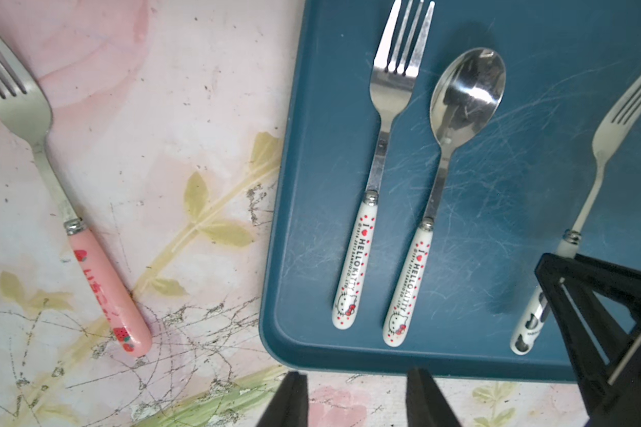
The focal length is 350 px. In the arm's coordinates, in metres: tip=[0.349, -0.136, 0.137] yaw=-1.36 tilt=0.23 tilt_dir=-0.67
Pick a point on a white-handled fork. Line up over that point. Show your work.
White-handled fork: at (377, 171)
Where the gripper would land: (323, 220)
Gap right in the picture ≈ 0.030 m
Gap up in the picture ≈ 0.028 m
Picture right, in the arm's axes = (cos(yaw), sin(yaw)) = (cos(-1.36), sin(-1.36)) = (0.209, -0.978)
Picture up, in the arm's axes = (-sin(yaw), cos(yaw)) = (0.978, 0.209)
Move = gap right · picture right + gap up · picture up = 0.030 · (0.209, -0.978) + 0.028 · (0.978, 0.209) = (0.034, -0.023) m
New position = tip + move = (0.349, -0.136) + (0.034, -0.023) = (0.383, -0.159) m
Length of the move = √(0.034² + (-0.023)²) = 0.041 m
Lined up before moving (within 0.02 m)? 0.041 ≥ 0.02, so no
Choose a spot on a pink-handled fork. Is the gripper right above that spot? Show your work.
Pink-handled fork: at (37, 130)
Where the gripper would land: (323, 220)
Gap right in the picture ≈ -0.137 m
Gap up in the picture ≈ 0.053 m
Picture right, in the arm's axes = (cos(yaw), sin(yaw)) = (cos(-1.36), sin(-1.36)) = (0.209, -0.978)
Picture up, in the arm's axes = (-sin(yaw), cos(yaw)) = (0.978, 0.209)
Move = gap right · picture right + gap up · picture up = -0.137 · (0.209, -0.978) + 0.053 · (0.978, 0.209) = (0.023, 0.145) m
New position = tip + move = (0.349, -0.136) + (0.023, 0.145) = (0.372, 0.009) m
Length of the move = √(0.023² + 0.145²) = 0.147 m
Lined up (within 0.02 m)? 0.147 ≥ 0.02, so no
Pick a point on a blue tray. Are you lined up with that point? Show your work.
Blue tray: at (563, 1)
Where the gripper would land: (323, 220)
Gap right in the picture ≈ 0.129 m
Gap up in the picture ≈ 0.111 m
Picture right, in the arm's axes = (cos(yaw), sin(yaw)) = (cos(-1.36), sin(-1.36)) = (0.209, -0.978)
Picture up, in the arm's axes = (-sin(yaw), cos(yaw)) = (0.978, 0.209)
Move = gap right · picture right + gap up · picture up = 0.129 · (0.209, -0.978) + 0.111 · (0.978, 0.209) = (0.136, -0.103) m
New position = tip + move = (0.349, -0.136) + (0.136, -0.103) = (0.485, -0.239) m
Length of the move = √(0.136² + (-0.103)²) = 0.171 m
Lined up (within 0.02 m)? 0.171 ≥ 0.02, so no
